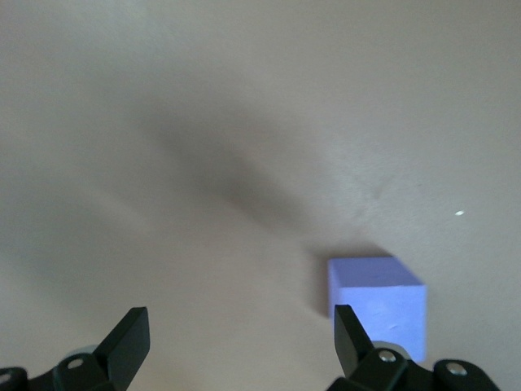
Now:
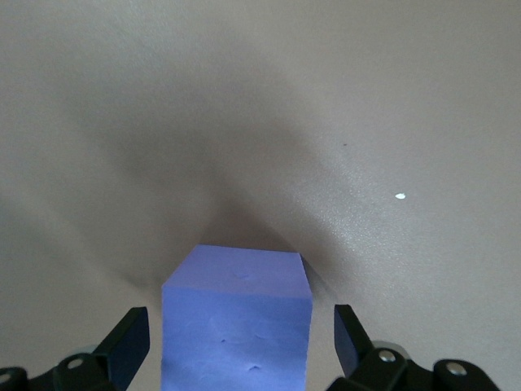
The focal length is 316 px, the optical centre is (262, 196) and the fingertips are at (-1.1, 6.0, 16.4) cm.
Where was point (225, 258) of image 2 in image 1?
[356, 267]
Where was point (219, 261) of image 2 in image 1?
[355, 269]
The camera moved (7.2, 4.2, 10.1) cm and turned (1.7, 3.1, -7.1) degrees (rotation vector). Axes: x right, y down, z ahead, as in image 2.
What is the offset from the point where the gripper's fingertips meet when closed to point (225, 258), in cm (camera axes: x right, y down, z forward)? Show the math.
In image 1: (356, 267)
Lens distortion: small
Without the rotation = (356, 267) rotated by (-1.7, -3.1, 7.1) degrees = (328, 286)
Parallax in x = 328 − 225 = 103 px
Pixels from centre = 328 − 262 = 66 px
Depth = (focal length × move right − pixels from centre × move ahead) ÷ parallax = (316 × 7.2 − 66 × 10.1) ÷ 103 = (2275.2 − 666.6) ÷ 103 = 1608.6 ÷ 103 = 15.6 cm
Right of the camera = (x − centre x) × depth ÷ focal length = (225 − 262) × 15.6 ÷ 316 = -1.8 cm
Down from the camera = (y − centre y) × depth ÷ focal length = (258 − 196) × 15.6 ÷ 316 = 3.1 cm
From the fingertips = (right, down, depth) − fingertips = (-1.8, 3.1, 15.6) − (-1.1, 6.0, 16.4) = (-0.7, -2.9, -0.8) cm
Between the fingers? no
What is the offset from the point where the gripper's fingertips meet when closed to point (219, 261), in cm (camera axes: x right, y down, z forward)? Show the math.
In image 1: (355, 269)
Lens distortion: small
Without the rotation = (355, 269) rotated by (-1.7, -3.1, 7.1) degrees = (327, 288)
Parallax in x = 327 − 219 = 108 px
Pixels from centre = 327 − 262 = 65 px
Depth = (focal length × move right − pixels from centre × move ahead) ÷ parallax = (316 × 7.2 − 65 × 10.1) ÷ 108 = (2275.2 − 656.5) ÷ 108 = 1618.7 ÷ 108 = 15.0 cm
Right of the camera = (x − centre x) × depth ÷ focal length = (219 − 262) × 15.0 ÷ 316 = -2.0 cm
Down from the camera = (y − centre y) × depth ÷ focal length = (261 − 196) × 15.0 ÷ 316 = 3.1 cm
From the fingertips = (right, down, depth) − fingertips = (-2.0, 3.1, 15.0) − (-1.1, 6.0, 16.4) = (-0.9, -2.9, -1.4) cm
Between the fingers? no
